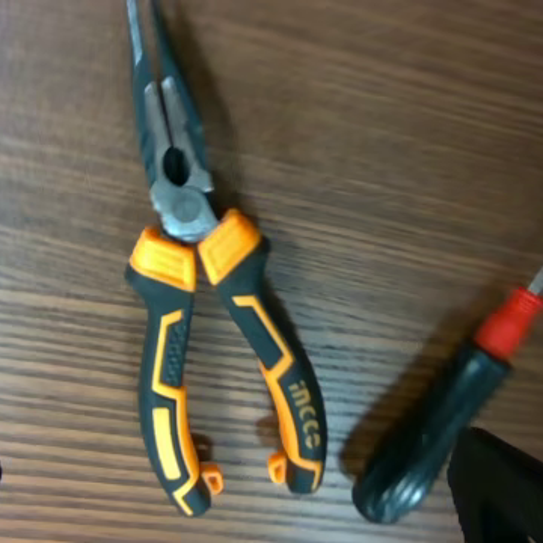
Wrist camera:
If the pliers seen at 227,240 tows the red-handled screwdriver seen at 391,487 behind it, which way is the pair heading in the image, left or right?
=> Left
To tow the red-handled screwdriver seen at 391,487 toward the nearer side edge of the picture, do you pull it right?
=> Yes
